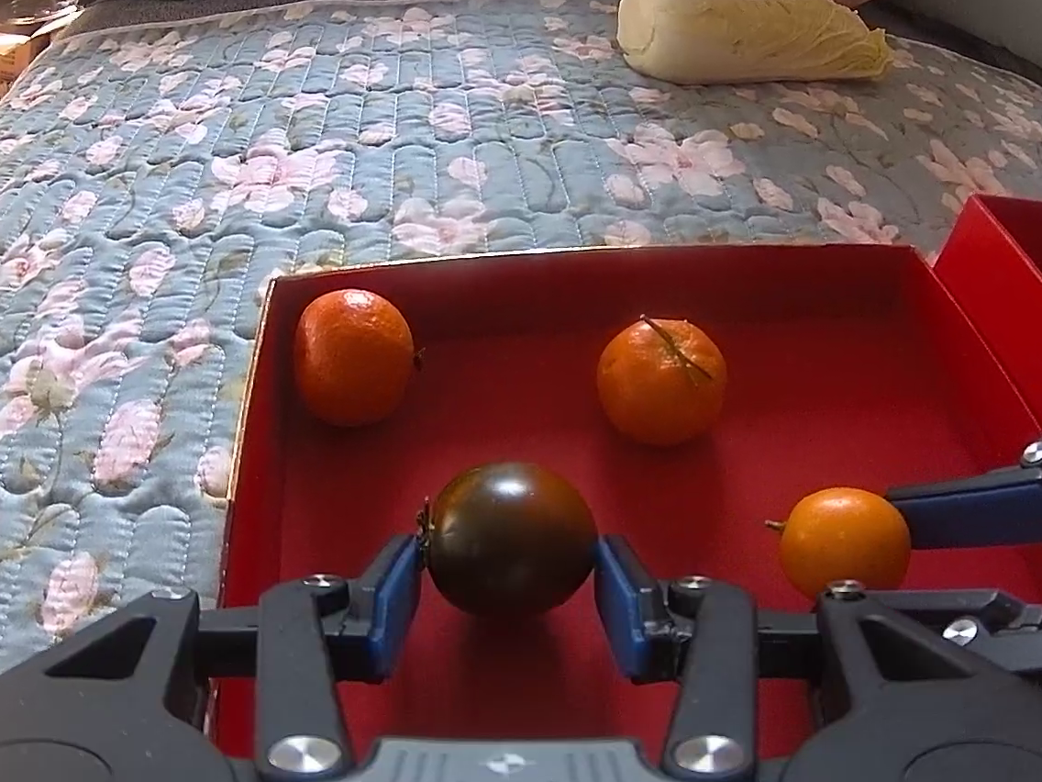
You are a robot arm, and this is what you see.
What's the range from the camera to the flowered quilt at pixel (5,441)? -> Approximately 8 inches.
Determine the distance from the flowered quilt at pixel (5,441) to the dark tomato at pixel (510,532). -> Approximately 7 inches.
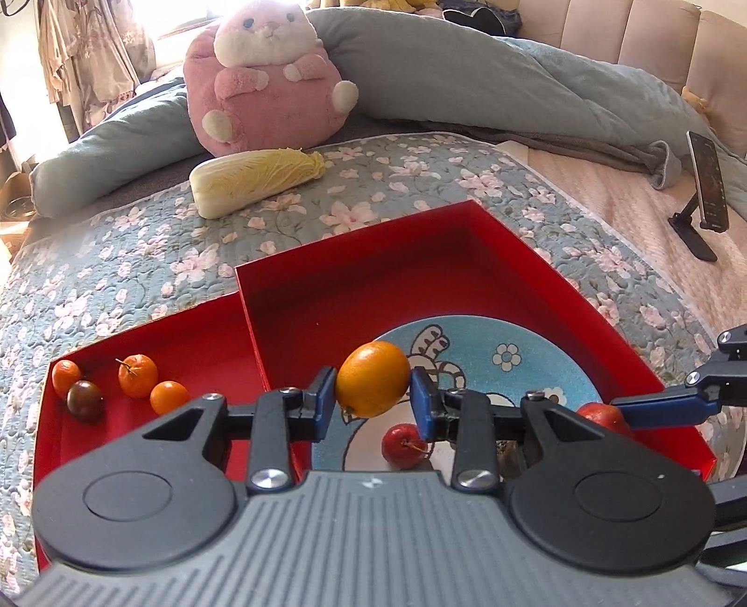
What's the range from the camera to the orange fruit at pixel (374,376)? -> Approximately 6 inches.
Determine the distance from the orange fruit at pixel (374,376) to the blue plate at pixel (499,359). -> Approximately 6 inches.
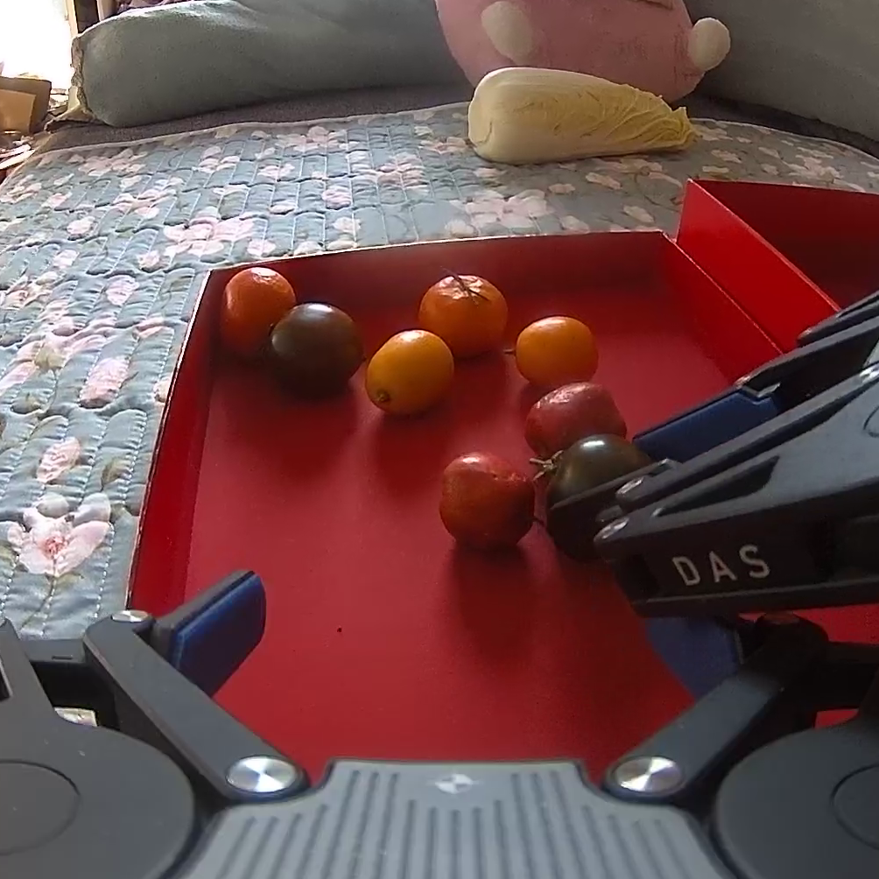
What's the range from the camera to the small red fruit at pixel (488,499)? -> Approximately 8 inches.
